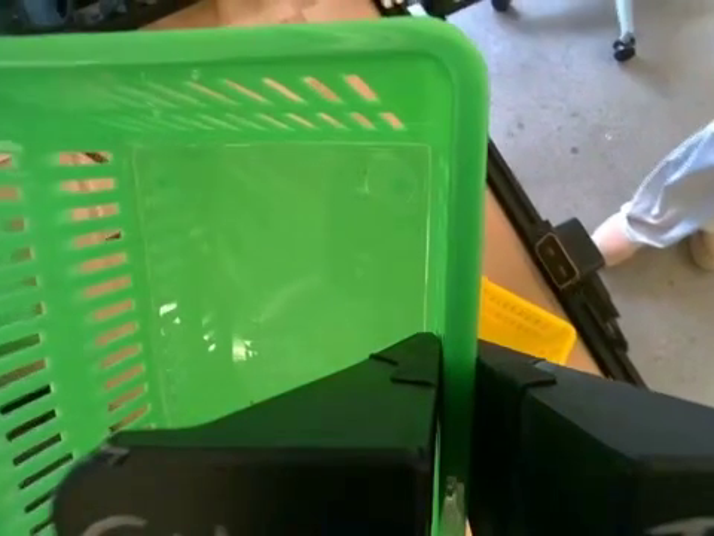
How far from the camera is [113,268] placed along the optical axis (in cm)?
20.0

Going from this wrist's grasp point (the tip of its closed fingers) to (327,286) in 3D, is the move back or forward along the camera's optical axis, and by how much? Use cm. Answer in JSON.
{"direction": "forward", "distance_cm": 7.9}

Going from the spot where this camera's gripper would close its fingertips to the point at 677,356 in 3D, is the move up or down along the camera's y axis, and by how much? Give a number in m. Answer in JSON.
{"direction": "down", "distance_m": 0.204}

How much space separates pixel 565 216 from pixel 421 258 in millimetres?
1263

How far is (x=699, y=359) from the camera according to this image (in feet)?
3.730

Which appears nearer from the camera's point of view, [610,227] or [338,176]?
[338,176]

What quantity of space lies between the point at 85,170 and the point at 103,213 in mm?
17

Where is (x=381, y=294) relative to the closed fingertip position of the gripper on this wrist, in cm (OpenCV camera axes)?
(-1.0, -1.1, 7.2)

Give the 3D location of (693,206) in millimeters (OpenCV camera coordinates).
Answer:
(758, -139, 1017)

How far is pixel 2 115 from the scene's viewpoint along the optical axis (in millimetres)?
153

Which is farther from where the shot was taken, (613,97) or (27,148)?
(613,97)

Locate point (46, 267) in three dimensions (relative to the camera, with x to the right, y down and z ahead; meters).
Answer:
(-0.109, 0.000, 0.179)

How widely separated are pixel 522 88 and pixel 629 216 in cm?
54.3

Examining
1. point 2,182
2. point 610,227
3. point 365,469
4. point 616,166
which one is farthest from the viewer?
point 616,166

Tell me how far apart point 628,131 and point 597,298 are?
3.964 ft

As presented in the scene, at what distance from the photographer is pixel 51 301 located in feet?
0.593

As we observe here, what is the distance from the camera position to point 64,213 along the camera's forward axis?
0.183 meters

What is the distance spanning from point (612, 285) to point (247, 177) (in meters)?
1.256

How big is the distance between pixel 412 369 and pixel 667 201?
1.205 m

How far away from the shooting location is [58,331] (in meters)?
0.183

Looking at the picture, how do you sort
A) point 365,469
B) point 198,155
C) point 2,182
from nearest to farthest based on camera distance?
1. point 365,469
2. point 2,182
3. point 198,155

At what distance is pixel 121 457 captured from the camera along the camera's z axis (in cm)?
3.6

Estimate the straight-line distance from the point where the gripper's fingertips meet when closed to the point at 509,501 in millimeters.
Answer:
48

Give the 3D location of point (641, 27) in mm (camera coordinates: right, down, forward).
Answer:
(894, -754, 1434)

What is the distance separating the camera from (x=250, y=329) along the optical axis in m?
0.200

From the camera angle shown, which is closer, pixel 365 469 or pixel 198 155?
pixel 365 469

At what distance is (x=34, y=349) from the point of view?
17.6 centimetres
